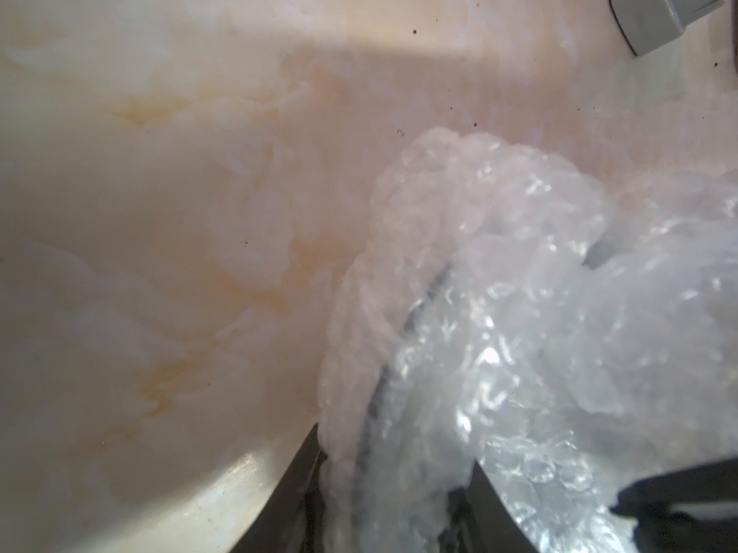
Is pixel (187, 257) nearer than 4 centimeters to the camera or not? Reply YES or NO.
NO
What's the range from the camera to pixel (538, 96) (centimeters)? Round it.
16 centimeters
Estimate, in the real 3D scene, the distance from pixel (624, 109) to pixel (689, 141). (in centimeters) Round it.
12 centimeters
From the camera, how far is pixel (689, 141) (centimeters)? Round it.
26 centimeters
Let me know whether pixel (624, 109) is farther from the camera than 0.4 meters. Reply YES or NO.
NO
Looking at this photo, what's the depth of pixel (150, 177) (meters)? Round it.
0.09 meters
